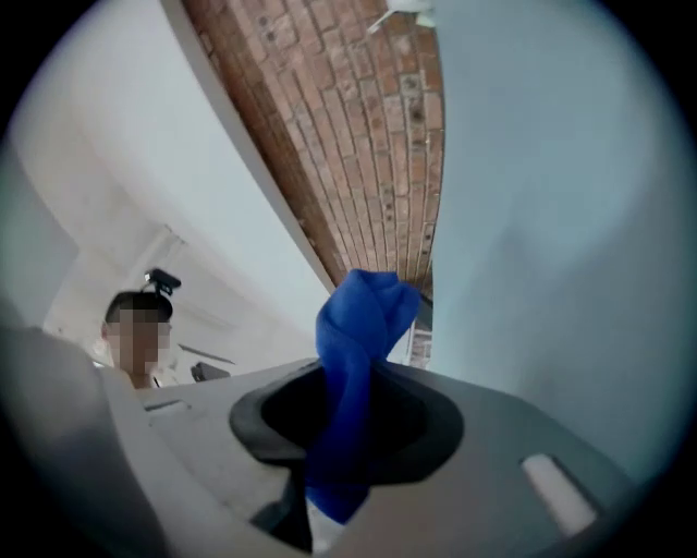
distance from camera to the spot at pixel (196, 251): 50 inches
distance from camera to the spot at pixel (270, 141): 20 inches
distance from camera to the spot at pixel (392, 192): 24 inches
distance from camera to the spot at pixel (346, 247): 38 inches
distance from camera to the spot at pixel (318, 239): 38 inches
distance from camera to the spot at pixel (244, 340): 89 inches
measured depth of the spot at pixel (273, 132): 19 inches
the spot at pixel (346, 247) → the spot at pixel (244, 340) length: 93 inches
